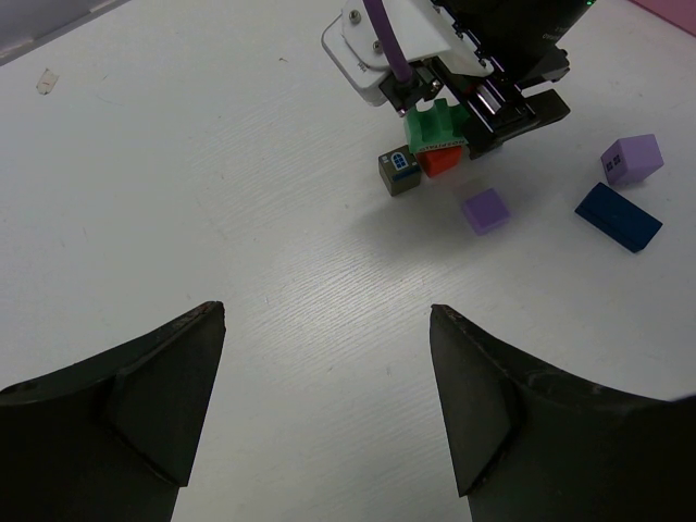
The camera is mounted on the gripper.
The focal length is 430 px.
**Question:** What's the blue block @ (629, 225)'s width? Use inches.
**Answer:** 1.2 in.

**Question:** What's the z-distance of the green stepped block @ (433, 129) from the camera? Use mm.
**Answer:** 348 mm.

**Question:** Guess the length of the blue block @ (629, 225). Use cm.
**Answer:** 6.0 cm.

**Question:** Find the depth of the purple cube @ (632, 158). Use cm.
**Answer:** 34.7 cm.

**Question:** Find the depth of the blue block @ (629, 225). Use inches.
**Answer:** 13.8 in.

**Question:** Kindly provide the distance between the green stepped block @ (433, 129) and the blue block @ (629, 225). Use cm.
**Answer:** 18.1 cm.

